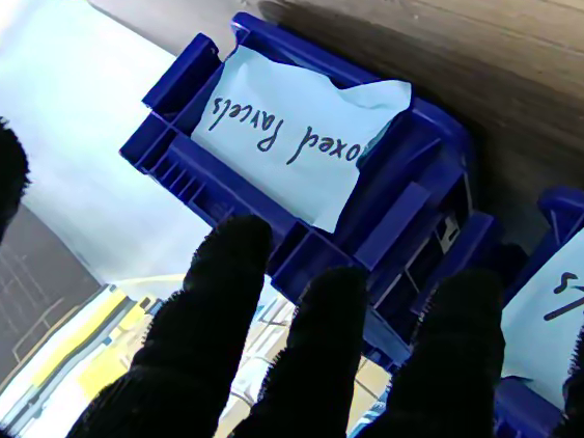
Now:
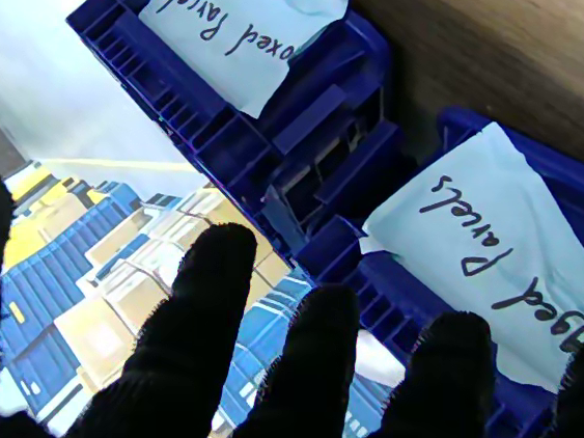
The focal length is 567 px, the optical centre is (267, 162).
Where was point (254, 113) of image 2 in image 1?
[329, 227]
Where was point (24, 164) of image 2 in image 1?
[100, 289]
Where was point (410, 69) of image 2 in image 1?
[491, 147]
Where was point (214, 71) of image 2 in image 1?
[277, 183]
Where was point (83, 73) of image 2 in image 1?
[147, 190]
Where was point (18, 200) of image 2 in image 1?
[97, 328]
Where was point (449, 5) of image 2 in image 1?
[530, 80]
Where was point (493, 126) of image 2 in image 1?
out of view
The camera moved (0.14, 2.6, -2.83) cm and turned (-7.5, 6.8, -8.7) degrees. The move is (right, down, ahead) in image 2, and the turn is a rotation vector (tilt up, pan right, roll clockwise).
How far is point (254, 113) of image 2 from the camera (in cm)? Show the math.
Match in image 1: (329, 227)
Lens distortion: small
Without the rotation = (329, 227) rotated by (7.5, -6.8, 8.7) degrees = (257, 156)
Parallax in y = 156 - 113 = 43 px
Pixels from centre = 156 - 162 = -6 px
Depth = (focal length * move down - pixels from centre * move ahead) / parallax = (567 * 2.6 - (-6) * (-2.83)) / 43 = (1474.2 - 16.98) / 43 = 1457.22 / 43 = 33.9 cm
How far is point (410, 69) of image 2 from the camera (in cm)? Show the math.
Match in image 1: (491, 147)
Lens distortion: small
Without the rotation = (491, 147) rotated by (7.5, -6.8, 8.7) degrees = (423, 103)
Parallax in y = 103 - 69 = 34 px
Pixels from centre = 103 - 162 = -59 px
Depth = (focal length * move down - pixels from centre * move ahead) / parallax = (567 * 2.6 - (-59) * (-2.83)) / 34 = (1474.2 - 166.97) / 34 = 1307.23 / 34 = 38.4 cm
